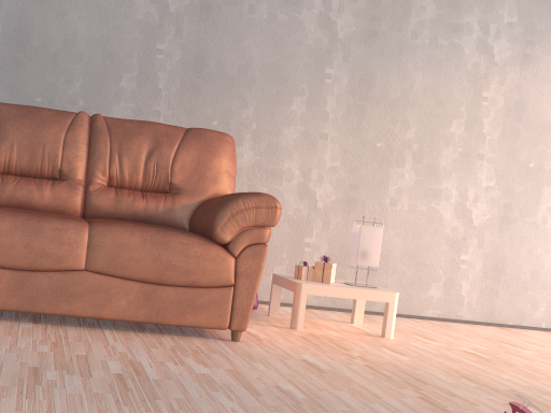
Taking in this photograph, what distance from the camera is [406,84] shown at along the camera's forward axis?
6.10 meters

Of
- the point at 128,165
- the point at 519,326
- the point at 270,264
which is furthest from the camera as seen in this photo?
the point at 519,326

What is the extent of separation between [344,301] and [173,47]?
189 cm

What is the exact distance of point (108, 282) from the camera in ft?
12.9

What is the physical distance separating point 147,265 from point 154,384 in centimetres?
107

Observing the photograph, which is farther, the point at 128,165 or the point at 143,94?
the point at 143,94

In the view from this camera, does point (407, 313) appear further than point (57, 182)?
Yes

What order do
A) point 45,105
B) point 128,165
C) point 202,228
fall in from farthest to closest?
point 45,105 → point 128,165 → point 202,228

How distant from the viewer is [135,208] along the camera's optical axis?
179 inches

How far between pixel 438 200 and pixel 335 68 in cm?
107

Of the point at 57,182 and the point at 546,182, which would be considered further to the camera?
the point at 546,182

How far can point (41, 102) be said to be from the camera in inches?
219

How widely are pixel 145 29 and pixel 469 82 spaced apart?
2080mm

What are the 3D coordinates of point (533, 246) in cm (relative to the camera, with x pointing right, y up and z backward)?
(168, -27, -635)

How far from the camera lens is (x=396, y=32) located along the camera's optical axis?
6.08m

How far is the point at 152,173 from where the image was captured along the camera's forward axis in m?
4.69

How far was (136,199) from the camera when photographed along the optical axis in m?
4.56

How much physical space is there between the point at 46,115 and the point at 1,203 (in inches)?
20.7

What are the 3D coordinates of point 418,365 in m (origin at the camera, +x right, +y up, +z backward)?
(0.61, -0.68, -4.08)

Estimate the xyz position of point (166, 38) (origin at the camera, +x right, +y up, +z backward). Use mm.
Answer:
(-652, 999, -5725)

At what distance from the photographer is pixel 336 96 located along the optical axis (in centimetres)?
599

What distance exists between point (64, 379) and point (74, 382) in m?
0.05

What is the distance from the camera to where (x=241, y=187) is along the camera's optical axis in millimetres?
5858
